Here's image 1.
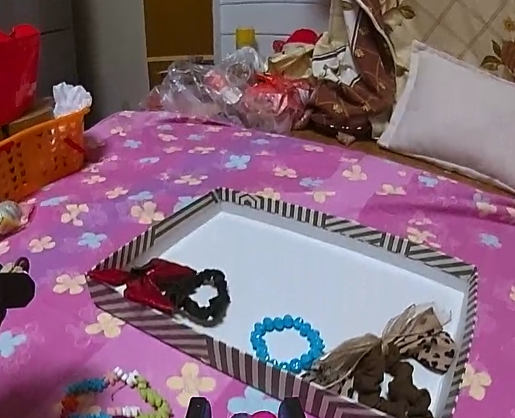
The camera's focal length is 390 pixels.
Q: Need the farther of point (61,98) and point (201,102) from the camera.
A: Point (201,102)
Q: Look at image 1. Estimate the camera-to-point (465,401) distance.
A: 10.0 inches
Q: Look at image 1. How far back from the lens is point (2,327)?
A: 12.5 inches
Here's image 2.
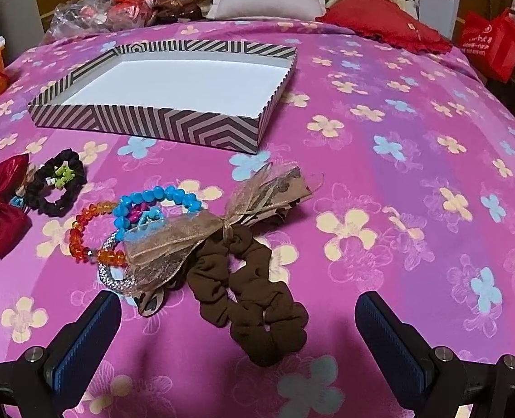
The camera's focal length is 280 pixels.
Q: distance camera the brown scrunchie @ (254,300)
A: 5.5 inches
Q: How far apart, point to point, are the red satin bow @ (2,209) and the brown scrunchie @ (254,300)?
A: 9.1 inches
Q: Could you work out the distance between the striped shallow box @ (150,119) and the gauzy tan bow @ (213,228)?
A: 5.8 inches
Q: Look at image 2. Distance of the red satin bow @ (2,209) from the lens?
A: 6.8 inches
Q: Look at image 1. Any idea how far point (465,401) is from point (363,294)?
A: 5.8 inches
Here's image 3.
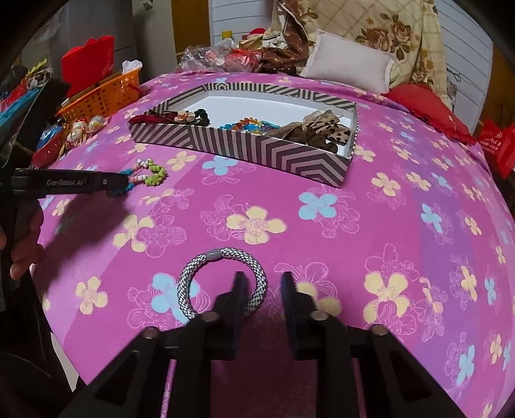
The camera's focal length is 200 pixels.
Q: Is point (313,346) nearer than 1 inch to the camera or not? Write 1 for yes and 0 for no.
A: 0
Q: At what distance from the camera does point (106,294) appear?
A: 4.6 inches
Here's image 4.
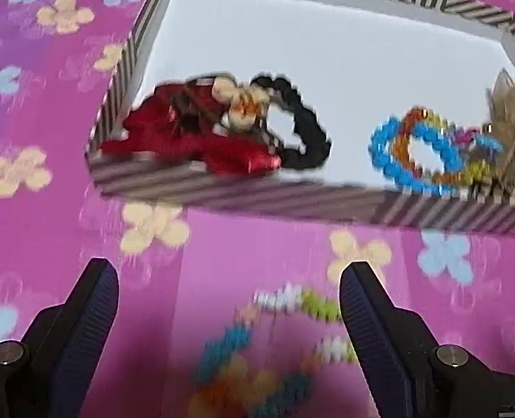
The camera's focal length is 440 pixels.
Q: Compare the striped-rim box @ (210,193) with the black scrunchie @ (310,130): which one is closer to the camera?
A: The striped-rim box
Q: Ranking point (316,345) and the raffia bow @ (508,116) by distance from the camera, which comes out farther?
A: The raffia bow @ (508,116)
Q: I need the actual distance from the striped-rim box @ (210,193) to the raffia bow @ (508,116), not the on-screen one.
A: 8.5 inches
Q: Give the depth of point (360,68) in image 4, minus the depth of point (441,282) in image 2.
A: 5.6 inches
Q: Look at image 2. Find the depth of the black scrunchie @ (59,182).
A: 8.3 inches
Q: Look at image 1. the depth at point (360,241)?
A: 16.8 inches
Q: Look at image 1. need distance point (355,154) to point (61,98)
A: 22.7 inches
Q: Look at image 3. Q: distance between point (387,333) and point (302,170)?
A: 6.4 inches
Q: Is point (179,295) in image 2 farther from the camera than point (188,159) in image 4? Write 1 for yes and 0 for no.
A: 0
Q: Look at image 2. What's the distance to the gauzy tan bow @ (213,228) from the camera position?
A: 6.0 inches
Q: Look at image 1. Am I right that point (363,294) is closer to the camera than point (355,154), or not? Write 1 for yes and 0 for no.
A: 1
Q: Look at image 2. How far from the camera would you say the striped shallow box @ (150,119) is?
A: 9.4 inches
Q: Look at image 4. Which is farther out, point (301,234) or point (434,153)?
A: Point (434,153)
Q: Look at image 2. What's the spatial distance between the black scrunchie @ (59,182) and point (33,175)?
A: 1.4 inches
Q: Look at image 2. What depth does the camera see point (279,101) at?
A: 12.3 inches
